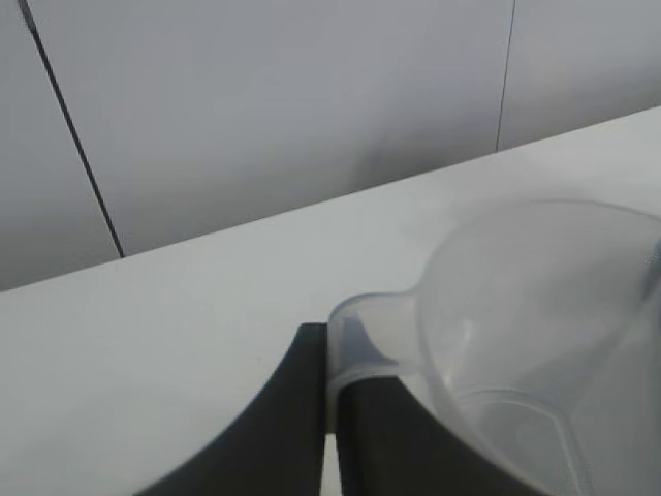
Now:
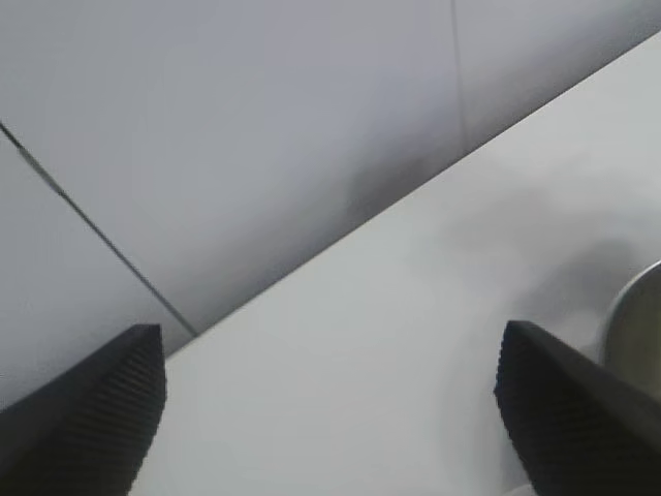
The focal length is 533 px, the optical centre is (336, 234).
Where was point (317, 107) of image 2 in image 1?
[326, 40]
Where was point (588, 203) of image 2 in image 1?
[599, 209]
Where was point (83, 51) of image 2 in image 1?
out of view
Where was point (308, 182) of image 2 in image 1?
[294, 127]
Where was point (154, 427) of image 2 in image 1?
on the gripper
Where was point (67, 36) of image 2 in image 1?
out of view
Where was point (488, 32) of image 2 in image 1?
[519, 39]
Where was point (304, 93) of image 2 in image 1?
[316, 15]
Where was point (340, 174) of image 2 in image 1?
[331, 133]
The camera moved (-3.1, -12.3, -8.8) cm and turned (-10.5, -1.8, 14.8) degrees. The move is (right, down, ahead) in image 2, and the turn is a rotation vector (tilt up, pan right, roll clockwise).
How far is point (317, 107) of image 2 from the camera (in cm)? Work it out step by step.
In image 1: (326, 40)
Lens distortion: small
Without the rotation = (326, 40) rotated by (10.5, 1.8, -14.8) degrees = (276, -70)
Parallax in y = -70 − 107 = -177 px
Pixels from centre = -70 − 234 = -304 px
Depth = (focal length × move down − pixels from centre × move ahead) / parallax = (533 × (-12.3) − (-304) × (-8.8)) / (-177) = (-6555.9 − 2675.2) / (-177) = -9231.1 / (-177) = 52.2 cm
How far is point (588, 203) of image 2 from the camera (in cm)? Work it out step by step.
In image 1: (599, 209)
Lens distortion: small
Without the rotation = (599, 209) rotated by (10.5, 1.8, -14.8) degrees = (602, 36)
Parallax in y = 36 − 203 = -167 px
Pixels from centre = 36 − 234 = -198 px
Depth = (focal length × move down − pixels from centre × move ahead) / parallax = (533 × (-12.3) − (-198) × (-8.8)) / (-167) = (-6555.9 − 1742.4) / (-167) = -8298.3 / (-167) = 49.7 cm
